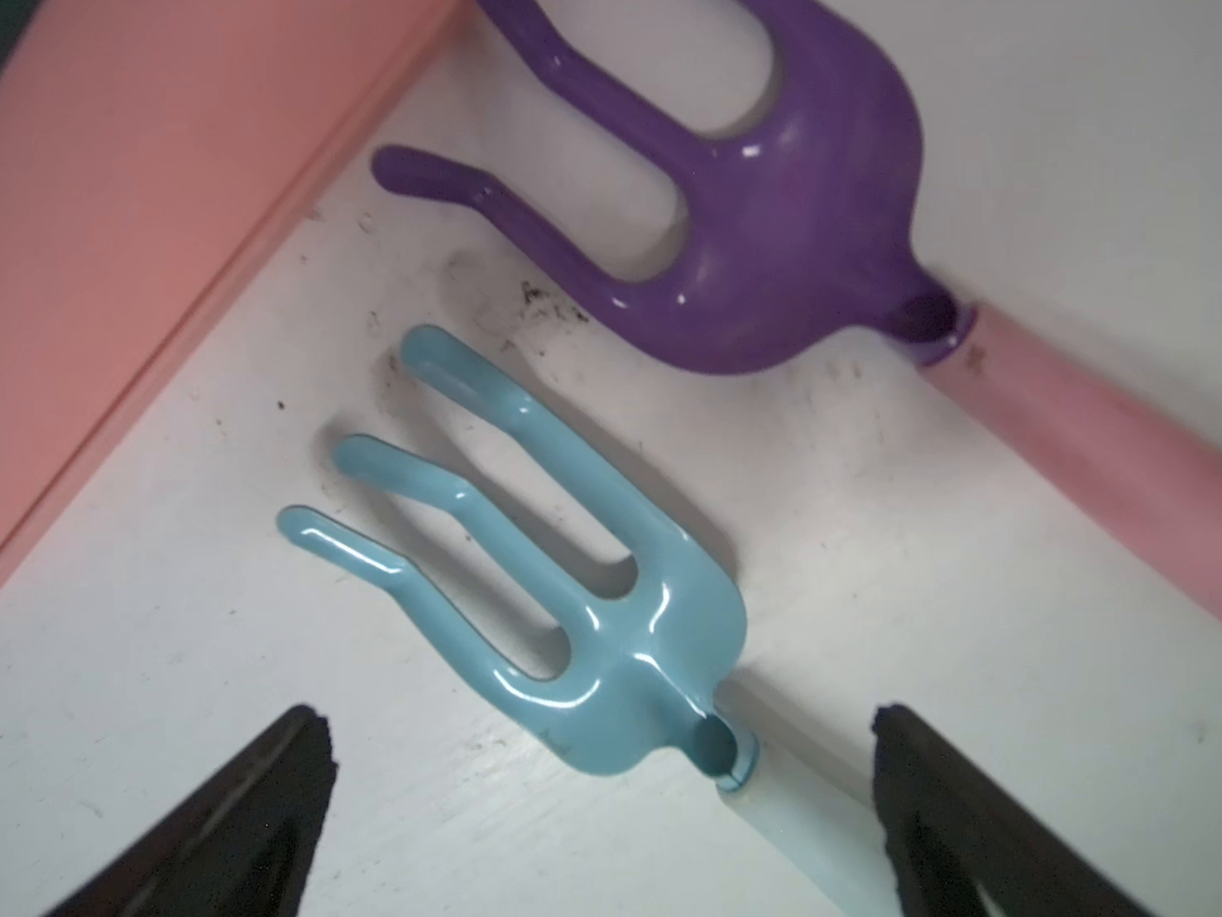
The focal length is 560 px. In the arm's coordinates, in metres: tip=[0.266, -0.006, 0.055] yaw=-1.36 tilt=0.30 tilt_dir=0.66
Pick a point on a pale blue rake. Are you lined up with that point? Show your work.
Pale blue rake: at (620, 637)
Where the gripper would land: (618, 600)
Gap right in the image ≈ 0.000 m
Gap up in the image ≈ -0.008 m
Image right, in the arm's axes = (cos(yaw), sin(yaw)) = (cos(-1.36), sin(-1.36)) = (0.209, -0.978)
Image up, in the arm's axes = (-sin(yaw), cos(yaw)) = (0.978, 0.209)
Move = gap right × image right + gap up × image up = 0.000 × (0.209, -0.978) + (-0.008) × (0.978, 0.209) = (-0.008, -0.002) m
Target = tip + move = (0.266, -0.006) + (-0.008, -0.002) = (0.258, -0.008) m
Distance to move = √((-0.008)² + (-0.002)²) = 0.008 m
Lined up (within 0.02 m)? 0.008 < 0.02, so yes
